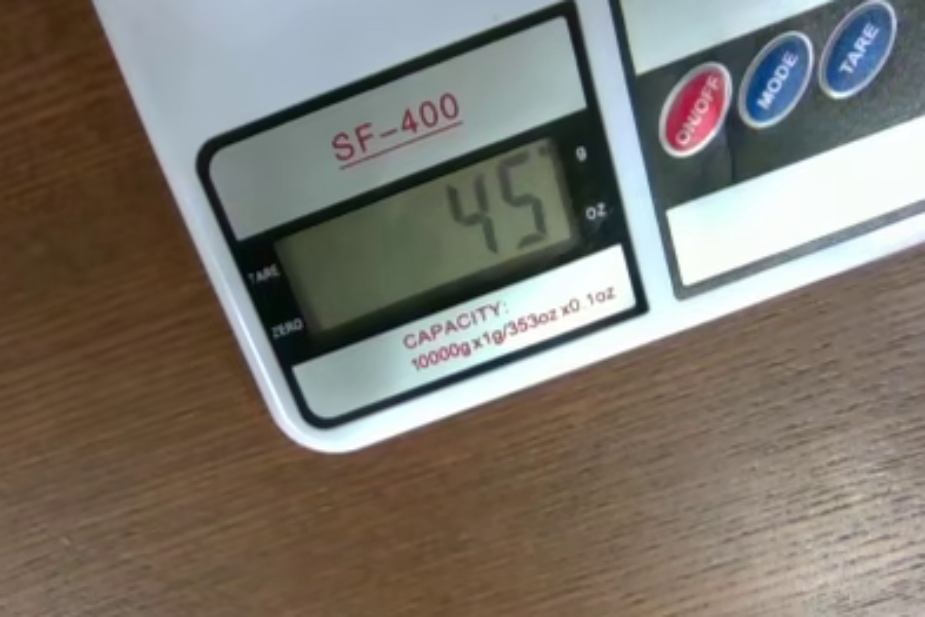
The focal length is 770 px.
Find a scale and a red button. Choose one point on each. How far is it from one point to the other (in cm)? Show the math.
Scale: at (504, 180), depth ≈ 13.5 cm
Red button: at (697, 104), depth ≈ 13.3 cm
Difference in the image plane ≈ 3.6 cm
Depth difference = 13.5 − 13.3 = 0.2 cm
Total distance = √(difference in the image plane² + depth difference²) = √(3.6² + 0.2²) = 3.6 cm
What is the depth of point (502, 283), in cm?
14.2
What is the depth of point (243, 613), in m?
0.17
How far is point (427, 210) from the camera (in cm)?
13.7
